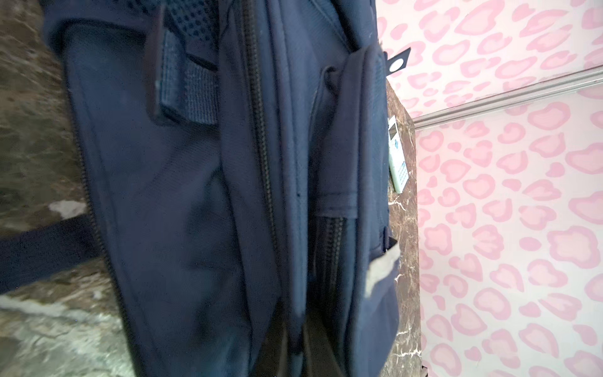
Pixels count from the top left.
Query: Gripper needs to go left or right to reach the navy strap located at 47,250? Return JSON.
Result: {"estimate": "left"}
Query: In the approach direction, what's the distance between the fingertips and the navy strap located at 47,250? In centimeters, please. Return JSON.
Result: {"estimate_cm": 2.6}
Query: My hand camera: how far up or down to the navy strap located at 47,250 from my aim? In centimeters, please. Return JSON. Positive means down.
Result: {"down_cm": -0.7}
